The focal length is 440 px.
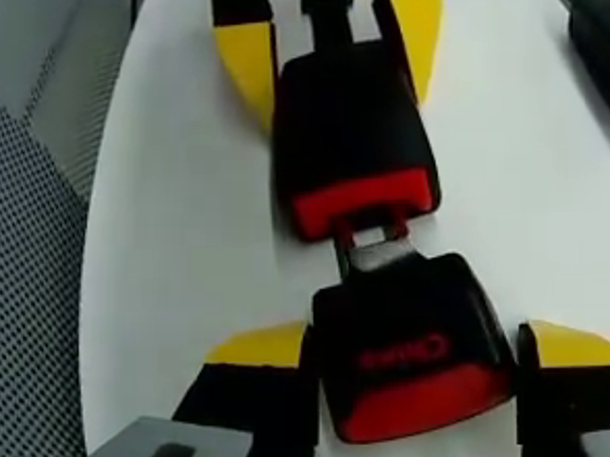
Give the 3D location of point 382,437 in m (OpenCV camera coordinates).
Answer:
(0.017, 0.056, 0.107)

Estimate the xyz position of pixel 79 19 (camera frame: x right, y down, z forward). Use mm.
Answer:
(-169, -133, 259)

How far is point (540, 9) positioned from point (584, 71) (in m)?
0.048

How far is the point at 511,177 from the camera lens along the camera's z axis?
146 millimetres

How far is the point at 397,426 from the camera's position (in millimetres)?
105

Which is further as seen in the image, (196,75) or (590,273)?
(196,75)

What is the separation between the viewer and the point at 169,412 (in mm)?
143

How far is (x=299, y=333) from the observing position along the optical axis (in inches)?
4.24

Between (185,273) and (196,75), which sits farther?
(196,75)

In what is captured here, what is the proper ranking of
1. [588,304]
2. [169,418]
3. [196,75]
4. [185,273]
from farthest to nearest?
1. [196,75]
2. [185,273]
3. [169,418]
4. [588,304]

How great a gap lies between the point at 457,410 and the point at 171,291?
109 mm

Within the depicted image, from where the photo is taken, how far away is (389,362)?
10.8 centimetres

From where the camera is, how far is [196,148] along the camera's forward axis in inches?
7.53

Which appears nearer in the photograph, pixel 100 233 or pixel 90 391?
pixel 90 391

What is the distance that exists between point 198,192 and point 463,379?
0.126 metres

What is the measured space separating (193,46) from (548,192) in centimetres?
19.5

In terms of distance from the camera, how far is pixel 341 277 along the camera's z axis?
13.5 centimetres

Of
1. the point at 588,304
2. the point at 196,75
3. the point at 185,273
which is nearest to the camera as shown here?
the point at 588,304

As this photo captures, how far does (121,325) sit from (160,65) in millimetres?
143

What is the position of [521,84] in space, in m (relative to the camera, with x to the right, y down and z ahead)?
(0.091, -0.059, 0.162)

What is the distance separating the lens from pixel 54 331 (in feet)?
0.613

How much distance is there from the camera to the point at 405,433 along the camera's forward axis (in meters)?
0.106

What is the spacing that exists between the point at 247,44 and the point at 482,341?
0.420 feet
